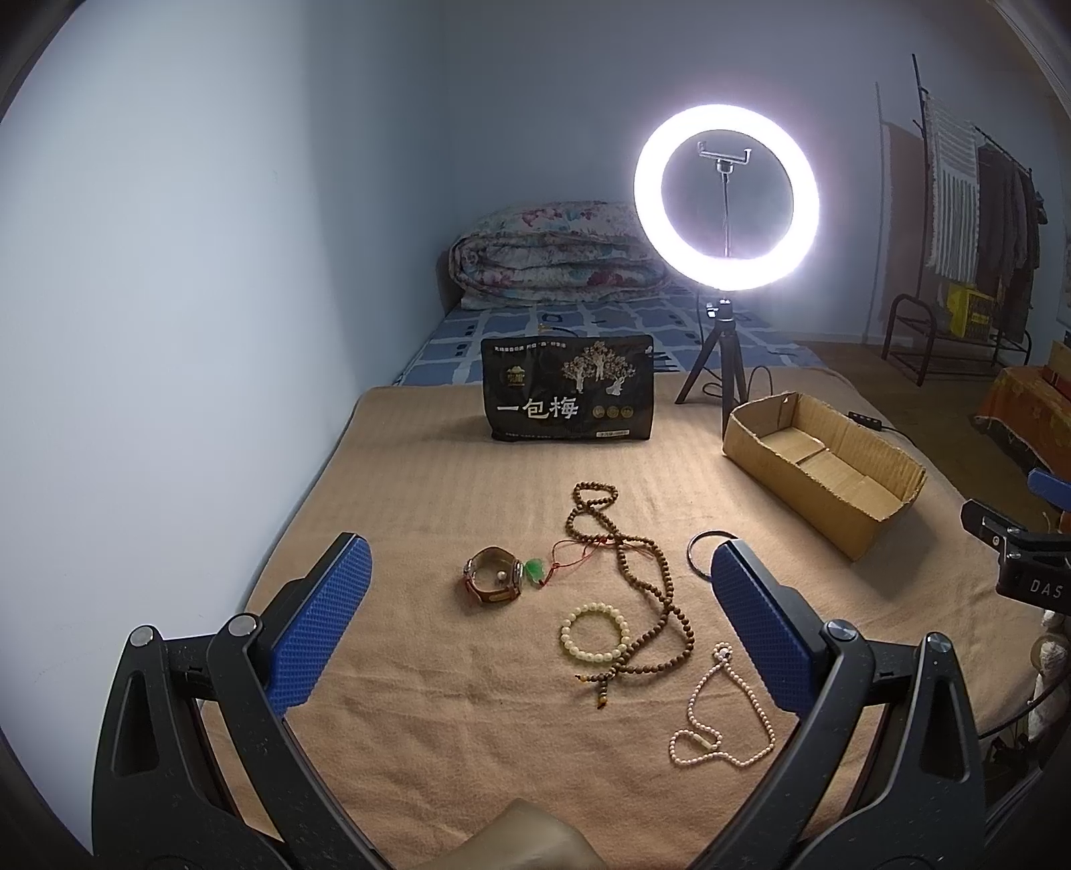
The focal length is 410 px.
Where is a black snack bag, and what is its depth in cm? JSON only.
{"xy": [567, 398], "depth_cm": 56.4}
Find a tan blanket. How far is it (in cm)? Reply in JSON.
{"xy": [414, 723], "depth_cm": 24.9}
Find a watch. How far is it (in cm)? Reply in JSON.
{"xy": [495, 584], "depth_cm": 37.6}
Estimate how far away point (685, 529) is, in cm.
41.7
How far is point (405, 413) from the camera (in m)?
0.679
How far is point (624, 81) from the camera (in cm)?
122.5
